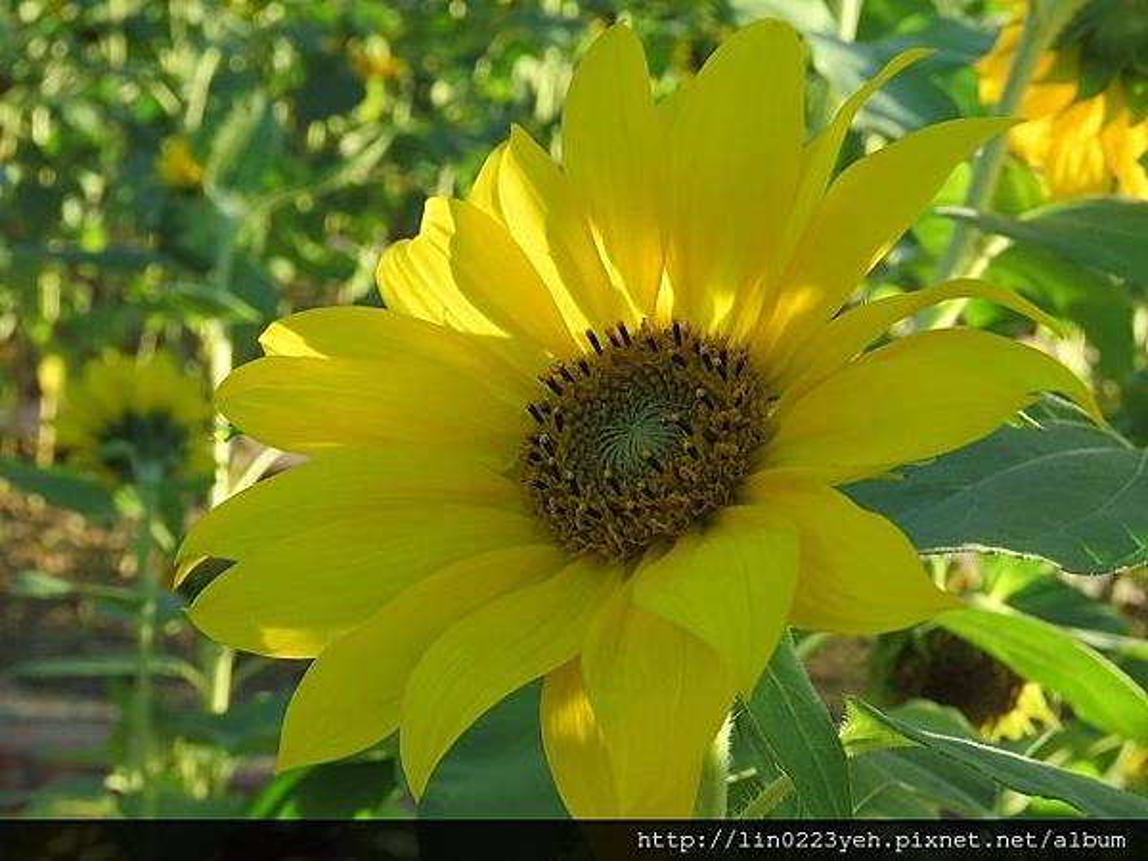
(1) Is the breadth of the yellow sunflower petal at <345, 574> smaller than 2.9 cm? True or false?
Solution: true
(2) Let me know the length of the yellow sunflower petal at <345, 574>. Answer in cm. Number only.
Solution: 6.4
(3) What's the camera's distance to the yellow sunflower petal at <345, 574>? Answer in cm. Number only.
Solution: 47.5
